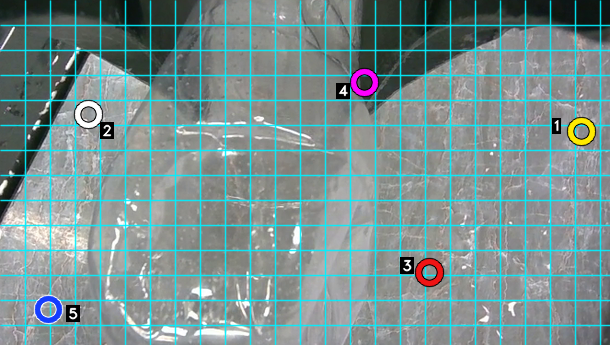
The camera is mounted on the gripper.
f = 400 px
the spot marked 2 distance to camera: 234 mm
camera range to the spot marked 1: 346 mm
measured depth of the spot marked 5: 223 mm
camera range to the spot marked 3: 298 mm
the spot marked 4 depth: 114 mm
